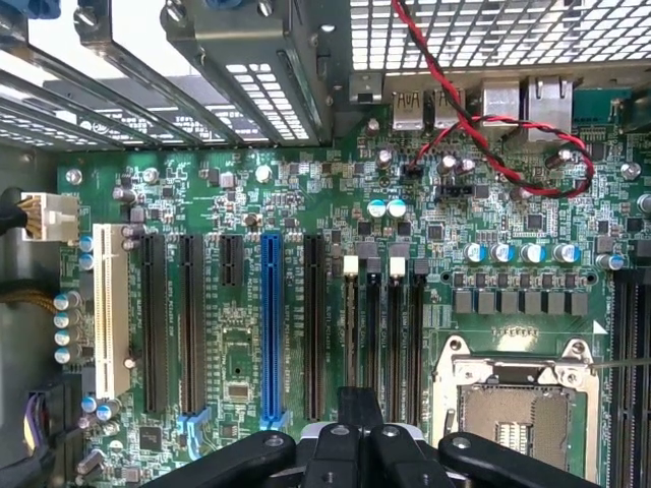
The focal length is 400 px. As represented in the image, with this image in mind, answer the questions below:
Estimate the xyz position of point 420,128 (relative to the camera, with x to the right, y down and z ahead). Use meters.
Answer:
(0.042, -0.053, 0.175)

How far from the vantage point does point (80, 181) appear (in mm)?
207

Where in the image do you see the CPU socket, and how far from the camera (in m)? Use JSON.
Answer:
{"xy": [520, 407], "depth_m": 0.190}

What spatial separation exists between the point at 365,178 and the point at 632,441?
0.576 feet

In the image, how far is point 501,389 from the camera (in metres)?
0.19

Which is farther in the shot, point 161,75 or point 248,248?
point 248,248

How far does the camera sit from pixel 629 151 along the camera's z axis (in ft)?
0.60

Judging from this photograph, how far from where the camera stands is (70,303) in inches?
7.99

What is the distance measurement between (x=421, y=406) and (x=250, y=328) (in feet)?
0.30

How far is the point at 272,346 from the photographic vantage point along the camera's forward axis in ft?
0.64

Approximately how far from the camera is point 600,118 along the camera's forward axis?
0.18 meters

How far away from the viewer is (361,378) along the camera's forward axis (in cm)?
19.6

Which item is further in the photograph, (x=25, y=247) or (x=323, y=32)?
(x=25, y=247)

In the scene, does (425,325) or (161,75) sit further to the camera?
(425,325)

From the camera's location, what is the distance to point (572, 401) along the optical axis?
0.612ft

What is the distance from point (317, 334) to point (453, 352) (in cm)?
6.6

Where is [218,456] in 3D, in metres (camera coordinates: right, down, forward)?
(-0.023, 0.045, 0.085)
